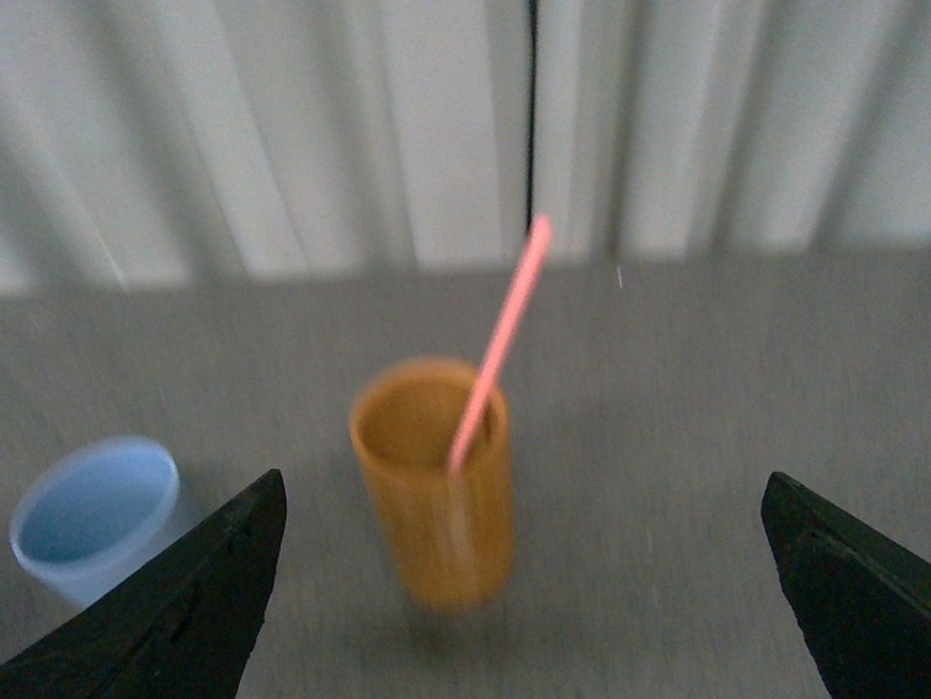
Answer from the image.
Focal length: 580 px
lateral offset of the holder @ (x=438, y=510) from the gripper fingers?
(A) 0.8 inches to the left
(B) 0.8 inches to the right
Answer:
A
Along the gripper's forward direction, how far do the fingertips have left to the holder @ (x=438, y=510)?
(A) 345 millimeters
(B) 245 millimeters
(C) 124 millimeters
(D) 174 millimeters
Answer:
C
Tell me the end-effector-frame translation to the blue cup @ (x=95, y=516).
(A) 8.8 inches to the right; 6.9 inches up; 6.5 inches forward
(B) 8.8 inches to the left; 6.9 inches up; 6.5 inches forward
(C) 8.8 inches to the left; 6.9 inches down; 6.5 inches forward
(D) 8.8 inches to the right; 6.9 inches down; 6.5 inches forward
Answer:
C
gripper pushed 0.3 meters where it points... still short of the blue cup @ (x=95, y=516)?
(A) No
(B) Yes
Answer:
A
